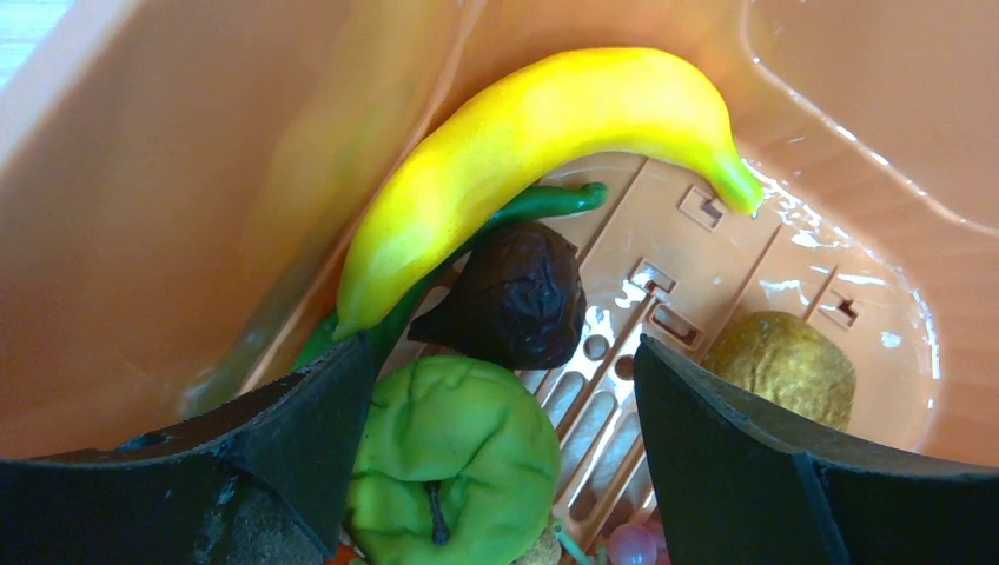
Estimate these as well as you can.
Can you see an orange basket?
Yes.
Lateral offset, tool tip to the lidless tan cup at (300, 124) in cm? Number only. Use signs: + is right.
No lidless tan cup in this image.
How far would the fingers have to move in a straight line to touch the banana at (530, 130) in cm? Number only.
7.4
